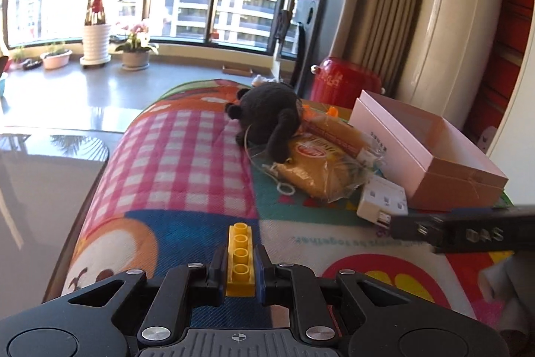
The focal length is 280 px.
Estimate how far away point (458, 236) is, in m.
0.143
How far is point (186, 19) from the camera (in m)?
2.467
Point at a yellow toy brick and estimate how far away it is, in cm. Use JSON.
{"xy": [239, 259], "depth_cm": 12.3}
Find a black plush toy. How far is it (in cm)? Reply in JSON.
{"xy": [271, 114], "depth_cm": 27.6}
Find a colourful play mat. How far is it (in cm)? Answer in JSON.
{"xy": [178, 162], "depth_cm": 27.6}
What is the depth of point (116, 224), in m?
0.206
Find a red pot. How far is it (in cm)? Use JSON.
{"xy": [345, 81], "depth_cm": 89.6}
